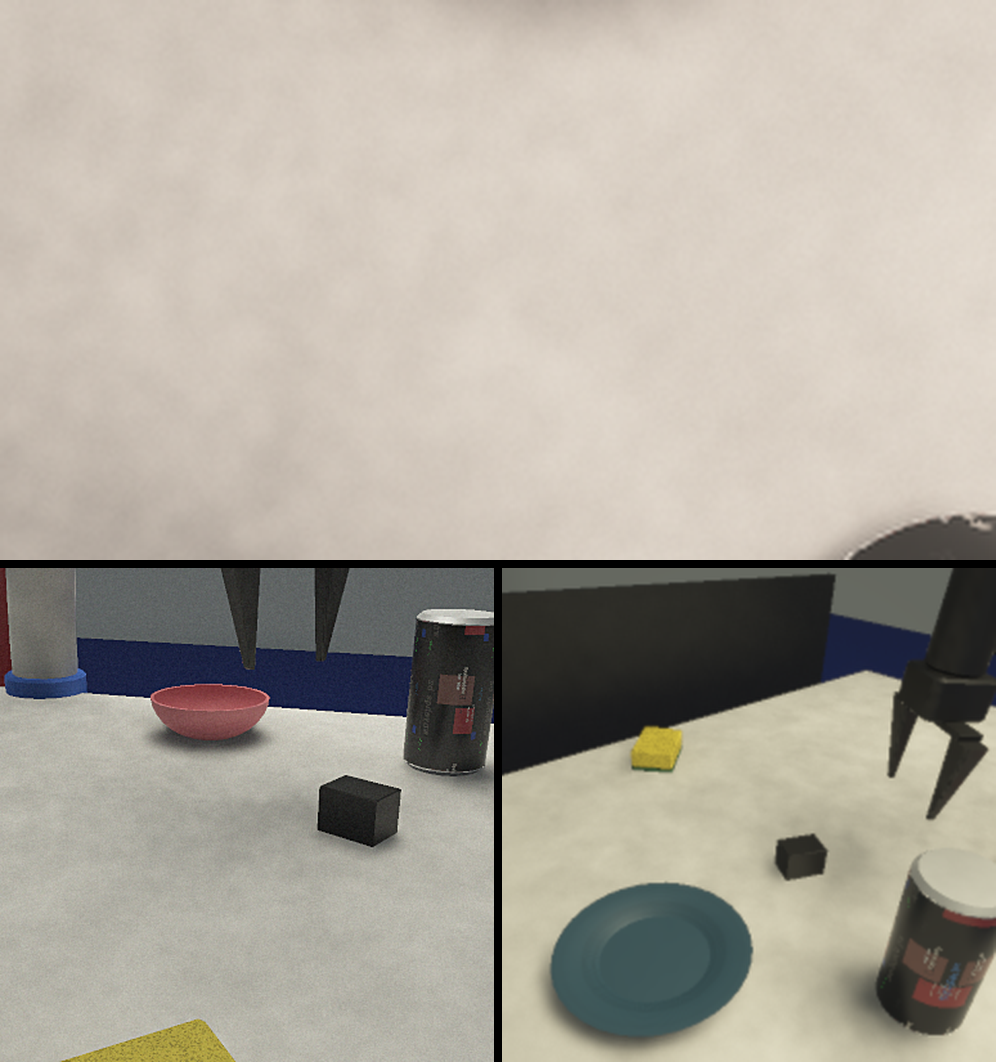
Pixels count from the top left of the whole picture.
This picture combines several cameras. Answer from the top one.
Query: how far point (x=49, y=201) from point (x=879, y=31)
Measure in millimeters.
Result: Roughly 162 millimeters in a straight line.
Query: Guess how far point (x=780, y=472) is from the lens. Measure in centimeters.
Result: 23.6 centimeters or so.
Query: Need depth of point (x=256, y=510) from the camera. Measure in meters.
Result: Depth: 0.216 meters.
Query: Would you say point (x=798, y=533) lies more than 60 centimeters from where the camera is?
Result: No
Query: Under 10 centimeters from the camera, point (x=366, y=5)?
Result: No
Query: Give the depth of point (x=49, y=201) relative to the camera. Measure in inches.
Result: 7.7 inches, roughly.
